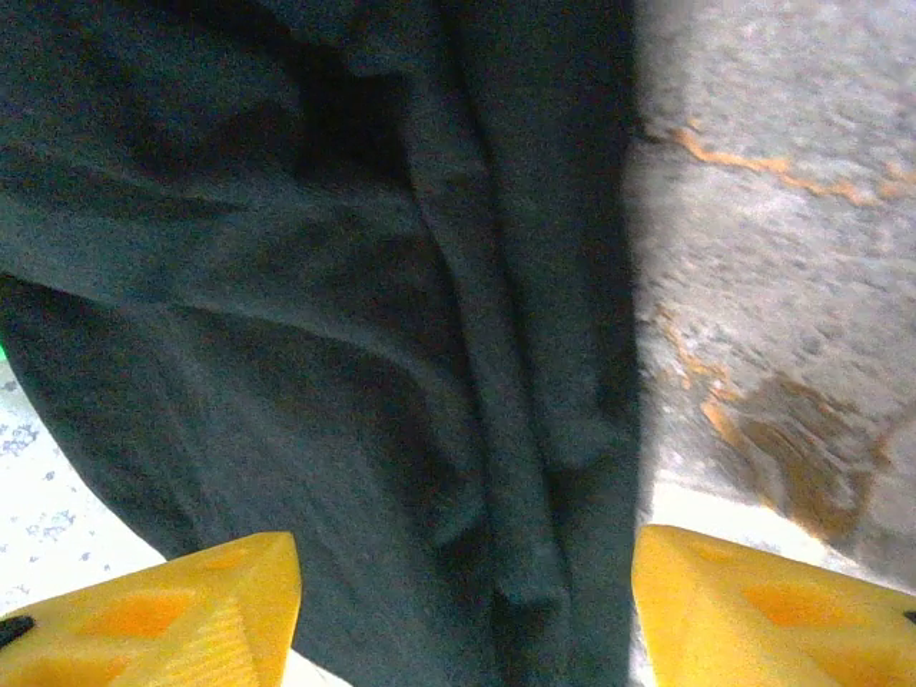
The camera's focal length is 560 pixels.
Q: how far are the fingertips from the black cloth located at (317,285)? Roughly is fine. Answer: 2 inches
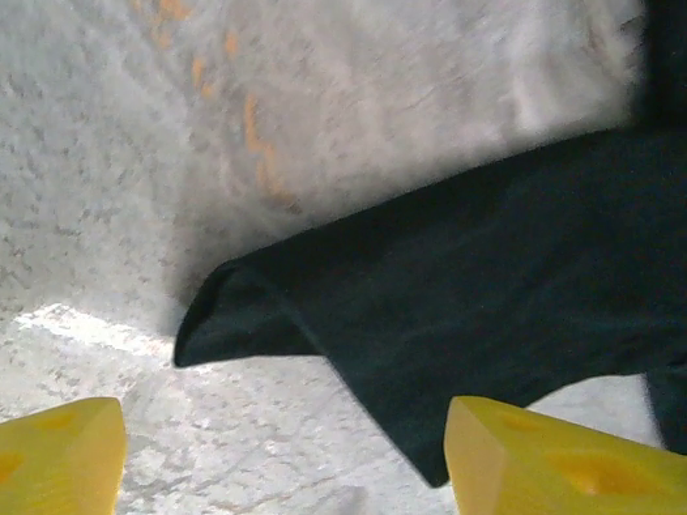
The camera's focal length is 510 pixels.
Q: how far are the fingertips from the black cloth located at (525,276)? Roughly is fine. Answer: 5 inches
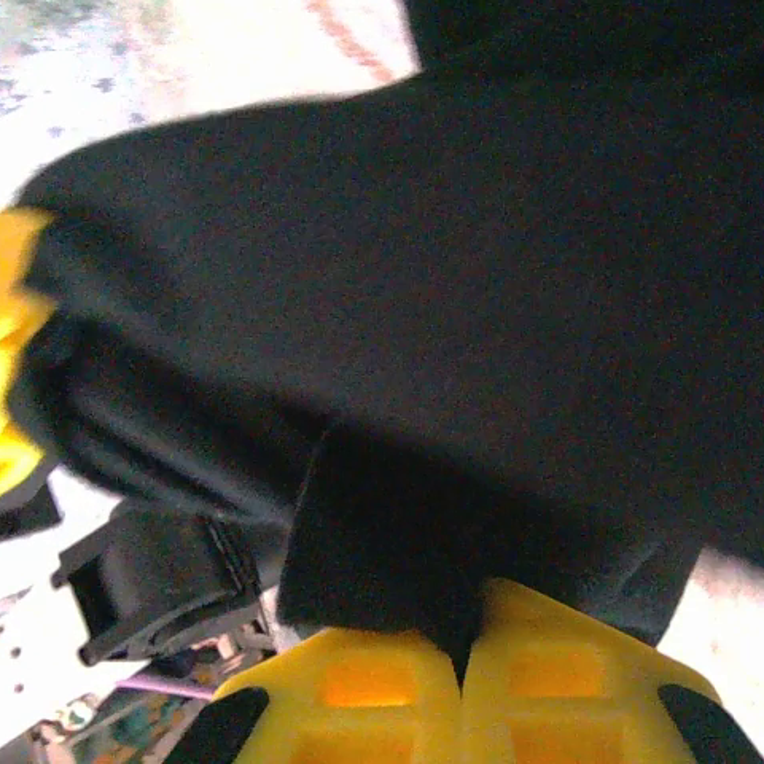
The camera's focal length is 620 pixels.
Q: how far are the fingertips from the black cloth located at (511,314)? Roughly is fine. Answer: 2 inches
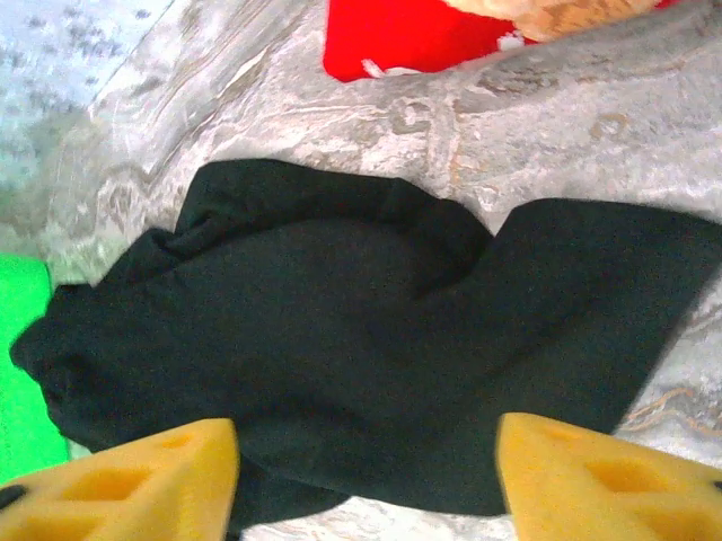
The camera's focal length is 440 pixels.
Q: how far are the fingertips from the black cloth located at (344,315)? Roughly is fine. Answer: 7 inches
